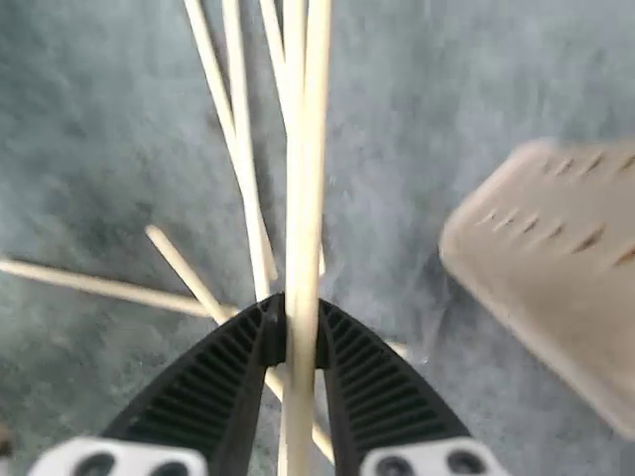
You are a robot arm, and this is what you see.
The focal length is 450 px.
From where the picture was taken, the point at 195,180 is about 0.201 meters away.
The direct distance between the point at 213,367 and the point at 542,447 works out to 0.188 meters.
The depth of the point at 410,189 is 0.200 meters.
The range offset of the point at 392,24 beyond the point at 213,367 is 0.093 meters.
Along the camera's viewing axis, the point at 542,447 is 0.214 meters out.
The 3D distance between the point at 410,189 and the point at 111,394 comes to 0.168 meters.
